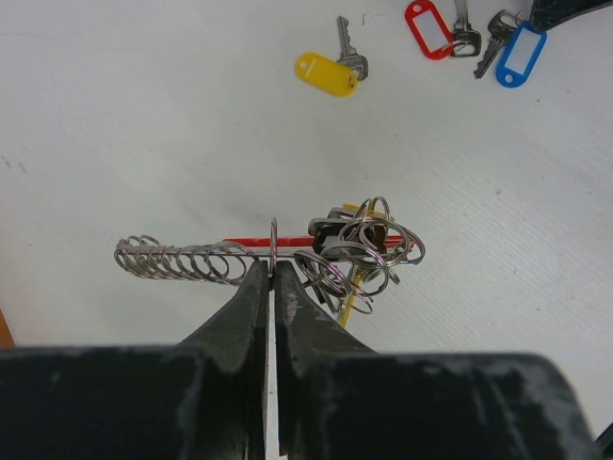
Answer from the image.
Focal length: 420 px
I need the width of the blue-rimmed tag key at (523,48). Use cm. 2.3 centimeters
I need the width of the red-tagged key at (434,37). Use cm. 2.3 centimeters
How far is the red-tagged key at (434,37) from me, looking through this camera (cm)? 30.2 centimeters
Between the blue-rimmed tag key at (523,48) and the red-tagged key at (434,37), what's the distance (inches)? 2.5 inches
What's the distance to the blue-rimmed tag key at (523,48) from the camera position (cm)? 29.5 centimeters
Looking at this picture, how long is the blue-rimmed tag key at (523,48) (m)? 0.046 meters
